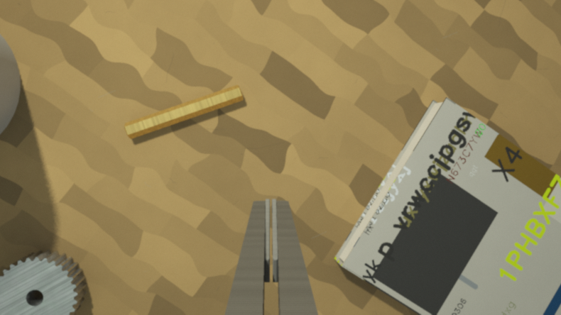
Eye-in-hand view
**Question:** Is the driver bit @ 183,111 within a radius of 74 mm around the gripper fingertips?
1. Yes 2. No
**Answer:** 2. No

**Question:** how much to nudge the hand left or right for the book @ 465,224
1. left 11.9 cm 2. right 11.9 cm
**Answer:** 2. right 11.9 cm

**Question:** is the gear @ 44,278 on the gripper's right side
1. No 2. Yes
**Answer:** 1. No

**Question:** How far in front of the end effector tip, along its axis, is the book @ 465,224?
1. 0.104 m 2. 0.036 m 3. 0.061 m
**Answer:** 1. 0.104 m

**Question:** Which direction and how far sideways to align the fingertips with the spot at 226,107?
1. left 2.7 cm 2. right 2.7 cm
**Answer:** 1. left 2.7 cm

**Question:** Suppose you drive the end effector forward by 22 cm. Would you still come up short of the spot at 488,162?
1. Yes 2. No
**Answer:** 2. No

